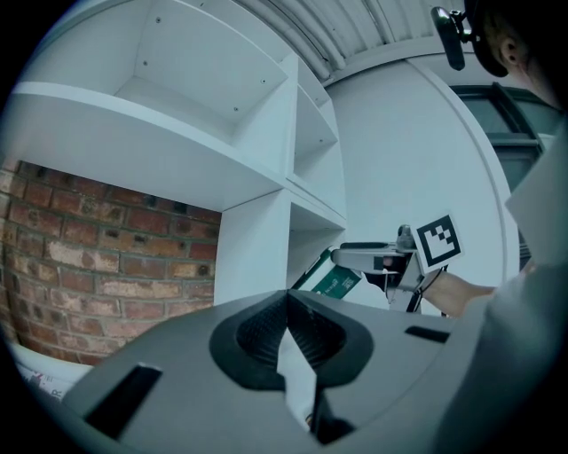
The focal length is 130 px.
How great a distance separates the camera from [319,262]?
21.5 cm

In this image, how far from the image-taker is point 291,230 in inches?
17.95

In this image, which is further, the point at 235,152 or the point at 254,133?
the point at 254,133

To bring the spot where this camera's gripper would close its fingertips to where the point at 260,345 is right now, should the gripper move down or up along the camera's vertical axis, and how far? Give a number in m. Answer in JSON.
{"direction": "down", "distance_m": 0.024}

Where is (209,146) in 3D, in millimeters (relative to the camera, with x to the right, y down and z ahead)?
(-70, -75, 106)

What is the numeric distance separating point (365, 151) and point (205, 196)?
918 mm

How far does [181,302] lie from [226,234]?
25.8cm

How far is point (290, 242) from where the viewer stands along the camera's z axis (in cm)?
50.5

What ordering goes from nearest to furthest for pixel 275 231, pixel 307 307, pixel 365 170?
1. pixel 307 307
2. pixel 275 231
3. pixel 365 170

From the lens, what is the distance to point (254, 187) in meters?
0.189

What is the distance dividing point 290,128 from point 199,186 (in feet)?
0.603

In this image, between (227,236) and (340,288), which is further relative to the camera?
(227,236)

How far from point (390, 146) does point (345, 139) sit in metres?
0.310

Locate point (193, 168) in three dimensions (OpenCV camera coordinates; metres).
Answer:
(-0.110, -0.070, 0.137)

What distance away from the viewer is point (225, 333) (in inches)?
1.90

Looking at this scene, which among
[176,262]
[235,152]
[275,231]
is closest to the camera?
[235,152]

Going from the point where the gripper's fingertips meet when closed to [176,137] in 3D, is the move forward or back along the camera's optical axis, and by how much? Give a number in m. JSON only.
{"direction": "back", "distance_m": 0.022}

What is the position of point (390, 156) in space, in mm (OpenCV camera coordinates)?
(620, -404, 609)

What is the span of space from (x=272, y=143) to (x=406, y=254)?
277mm

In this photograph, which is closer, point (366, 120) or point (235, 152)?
point (235, 152)

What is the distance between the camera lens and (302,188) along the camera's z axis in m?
0.217

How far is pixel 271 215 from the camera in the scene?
0.194 m

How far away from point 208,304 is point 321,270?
14.78 inches

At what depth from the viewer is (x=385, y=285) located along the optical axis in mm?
202

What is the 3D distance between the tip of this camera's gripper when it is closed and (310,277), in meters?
0.118

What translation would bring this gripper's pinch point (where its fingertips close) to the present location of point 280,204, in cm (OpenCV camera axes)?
(-1.3, -8.3, 7.5)

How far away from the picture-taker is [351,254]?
18.3 cm
